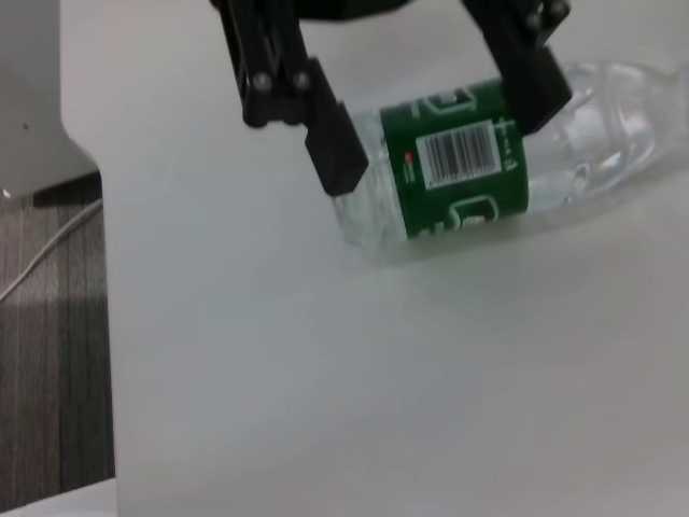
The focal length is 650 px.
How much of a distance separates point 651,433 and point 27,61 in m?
1.117

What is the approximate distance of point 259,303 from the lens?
0.319 metres

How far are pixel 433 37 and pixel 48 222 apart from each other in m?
1.336

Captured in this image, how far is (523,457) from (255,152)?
0.213 metres

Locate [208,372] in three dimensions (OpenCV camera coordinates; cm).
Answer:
(-6.7, 5.3, 30.7)

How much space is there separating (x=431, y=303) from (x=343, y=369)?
5.0 cm

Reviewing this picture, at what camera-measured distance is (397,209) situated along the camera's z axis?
27.9 centimetres

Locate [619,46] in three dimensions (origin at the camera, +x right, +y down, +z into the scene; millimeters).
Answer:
(143, -114, 353)

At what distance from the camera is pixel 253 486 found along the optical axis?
0.276 metres

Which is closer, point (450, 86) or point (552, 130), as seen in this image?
point (552, 130)

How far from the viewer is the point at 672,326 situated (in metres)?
0.273

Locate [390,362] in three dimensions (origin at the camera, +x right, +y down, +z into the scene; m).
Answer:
(0.017, 0.046, 0.290)

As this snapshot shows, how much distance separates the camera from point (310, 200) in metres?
0.342

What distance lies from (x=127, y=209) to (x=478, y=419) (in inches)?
8.72

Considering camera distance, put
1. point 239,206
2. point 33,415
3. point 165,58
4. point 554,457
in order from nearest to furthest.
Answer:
point 554,457, point 239,206, point 165,58, point 33,415

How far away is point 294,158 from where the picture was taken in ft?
1.178

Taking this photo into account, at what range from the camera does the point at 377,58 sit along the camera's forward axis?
0.385m

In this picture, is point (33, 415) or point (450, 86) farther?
point (33, 415)

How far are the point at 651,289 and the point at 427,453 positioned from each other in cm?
11.9

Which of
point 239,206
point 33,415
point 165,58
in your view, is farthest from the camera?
point 33,415

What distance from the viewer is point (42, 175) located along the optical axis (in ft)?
4.484

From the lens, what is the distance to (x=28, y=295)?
56.63 inches

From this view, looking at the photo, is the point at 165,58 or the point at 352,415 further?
the point at 165,58
